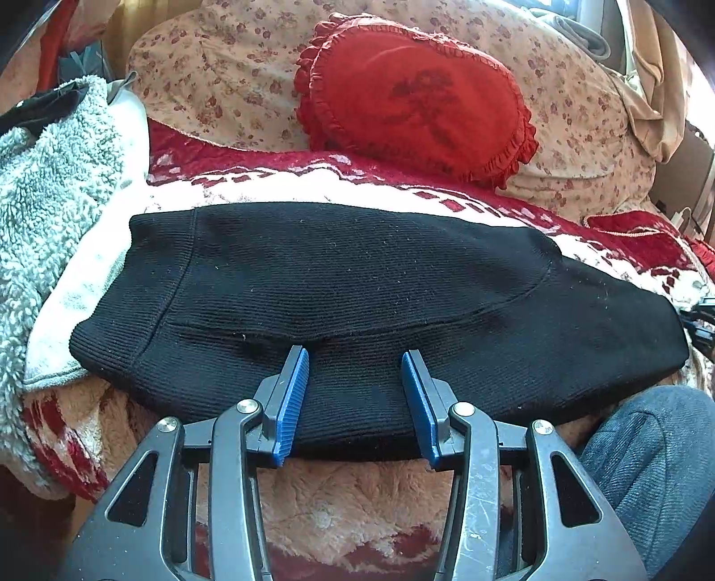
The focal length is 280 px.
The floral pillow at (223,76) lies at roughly 383 millimeters from the camera.
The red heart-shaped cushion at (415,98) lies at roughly 324 millimeters from the camera.
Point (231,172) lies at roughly 280 millimeters from the camera.
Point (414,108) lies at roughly 332 millimeters from the camera.
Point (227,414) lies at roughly 72 millimeters from the camera.
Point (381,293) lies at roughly 134 millimeters from the camera.
